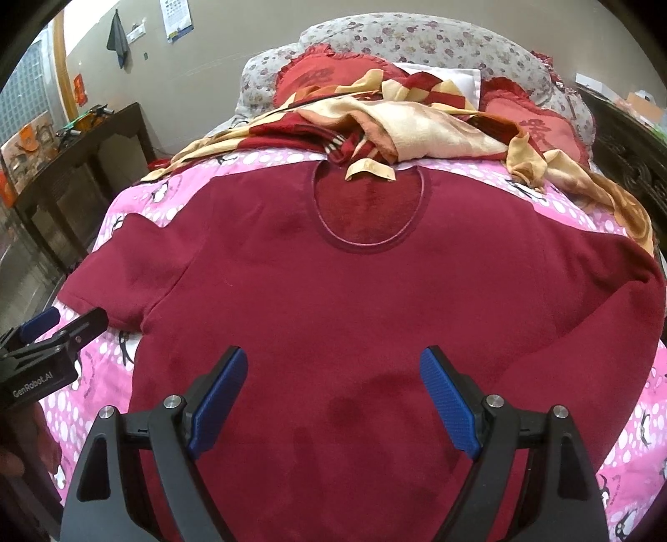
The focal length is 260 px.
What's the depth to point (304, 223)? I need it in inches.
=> ~8.4 inches
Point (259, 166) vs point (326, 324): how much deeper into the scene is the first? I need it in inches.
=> ~4.3 inches
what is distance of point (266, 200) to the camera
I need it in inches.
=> ~8.9 inches
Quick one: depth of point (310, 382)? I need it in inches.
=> ~6.3 inches
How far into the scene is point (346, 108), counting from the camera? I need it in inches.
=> ~10.8 inches
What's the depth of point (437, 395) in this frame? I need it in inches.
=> ~3.6 inches
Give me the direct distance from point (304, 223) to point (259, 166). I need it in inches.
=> ~5.1 inches
